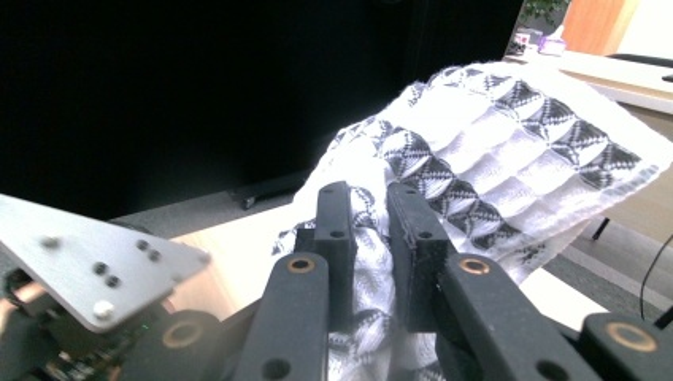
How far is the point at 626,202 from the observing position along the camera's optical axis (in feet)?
4.241

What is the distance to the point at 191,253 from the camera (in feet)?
0.580

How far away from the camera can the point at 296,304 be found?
6.0cm

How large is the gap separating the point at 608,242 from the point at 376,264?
194.8cm

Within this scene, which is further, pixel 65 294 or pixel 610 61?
pixel 610 61

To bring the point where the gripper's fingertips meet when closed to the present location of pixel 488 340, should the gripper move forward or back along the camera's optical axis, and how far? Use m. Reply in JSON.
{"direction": "back", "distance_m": 0.060}

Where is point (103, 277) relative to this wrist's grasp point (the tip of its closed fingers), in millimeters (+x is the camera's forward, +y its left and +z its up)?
(29, 105, -29)

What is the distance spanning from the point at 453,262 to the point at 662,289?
159.6cm

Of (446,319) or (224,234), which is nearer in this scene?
(446,319)

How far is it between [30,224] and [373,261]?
0.138 metres

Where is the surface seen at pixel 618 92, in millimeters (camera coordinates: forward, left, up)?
(1210, -998, 344)

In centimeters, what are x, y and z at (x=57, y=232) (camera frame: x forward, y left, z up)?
(13.9, 11.3, -1.7)

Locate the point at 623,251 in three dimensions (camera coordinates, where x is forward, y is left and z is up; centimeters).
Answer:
(150.9, -126.7, -27.2)

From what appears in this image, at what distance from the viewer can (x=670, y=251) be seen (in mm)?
1177

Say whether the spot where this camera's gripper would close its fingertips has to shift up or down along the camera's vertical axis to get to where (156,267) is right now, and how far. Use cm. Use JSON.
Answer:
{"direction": "down", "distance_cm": 2.9}

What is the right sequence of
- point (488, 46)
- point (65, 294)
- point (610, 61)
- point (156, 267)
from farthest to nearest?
point (610, 61) → point (488, 46) → point (156, 267) → point (65, 294)

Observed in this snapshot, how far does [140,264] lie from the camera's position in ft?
0.509

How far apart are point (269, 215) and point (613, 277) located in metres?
1.494

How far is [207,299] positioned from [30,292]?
29.0cm

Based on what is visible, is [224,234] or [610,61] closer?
[224,234]

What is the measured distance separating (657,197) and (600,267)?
1.228ft

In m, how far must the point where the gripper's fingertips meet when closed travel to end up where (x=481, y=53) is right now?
1.119

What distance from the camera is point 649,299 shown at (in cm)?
119.4

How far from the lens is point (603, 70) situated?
1.371 meters

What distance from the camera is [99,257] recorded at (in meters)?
0.144

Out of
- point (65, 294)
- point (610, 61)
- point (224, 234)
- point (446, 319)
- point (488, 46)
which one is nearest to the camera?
point (446, 319)

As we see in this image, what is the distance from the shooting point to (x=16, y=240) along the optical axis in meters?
0.129
